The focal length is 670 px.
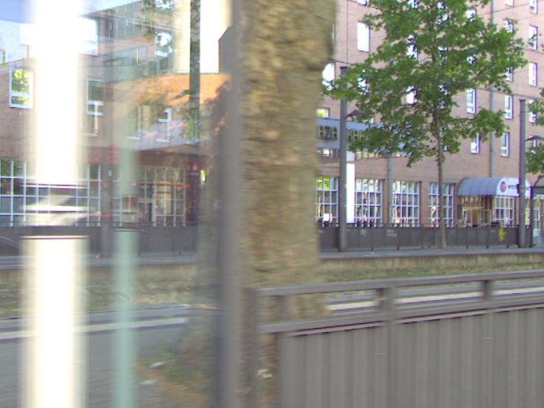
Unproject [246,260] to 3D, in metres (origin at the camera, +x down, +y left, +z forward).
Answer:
(0.39, 0.20, 4.84)

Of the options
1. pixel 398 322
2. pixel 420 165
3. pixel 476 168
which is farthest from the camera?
pixel 476 168

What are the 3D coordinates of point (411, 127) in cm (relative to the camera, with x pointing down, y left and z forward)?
(-283, -511, 2746)

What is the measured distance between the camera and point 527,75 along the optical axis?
5871 centimetres

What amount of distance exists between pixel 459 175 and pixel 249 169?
48.2 meters

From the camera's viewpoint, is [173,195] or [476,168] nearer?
[173,195]

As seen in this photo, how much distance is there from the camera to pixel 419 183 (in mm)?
48612

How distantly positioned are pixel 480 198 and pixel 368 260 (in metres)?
35.5

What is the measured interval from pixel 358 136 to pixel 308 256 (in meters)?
24.9

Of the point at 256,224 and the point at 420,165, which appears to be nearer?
the point at 256,224

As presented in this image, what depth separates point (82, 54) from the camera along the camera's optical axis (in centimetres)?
204

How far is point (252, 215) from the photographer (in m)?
4.90

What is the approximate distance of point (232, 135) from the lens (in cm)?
245

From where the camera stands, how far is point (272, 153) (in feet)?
16.1

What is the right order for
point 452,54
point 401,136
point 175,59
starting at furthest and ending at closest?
point 401,136 → point 452,54 → point 175,59

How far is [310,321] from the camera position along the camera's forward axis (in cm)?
515

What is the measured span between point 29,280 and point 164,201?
2200cm

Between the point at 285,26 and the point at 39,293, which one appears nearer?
the point at 285,26

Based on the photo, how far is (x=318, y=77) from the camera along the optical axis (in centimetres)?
518

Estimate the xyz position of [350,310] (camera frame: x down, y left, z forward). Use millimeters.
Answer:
(1238, -898, 8523)

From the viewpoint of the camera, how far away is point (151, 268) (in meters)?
15.5

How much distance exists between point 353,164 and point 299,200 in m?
39.1

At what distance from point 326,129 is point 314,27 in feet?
86.2
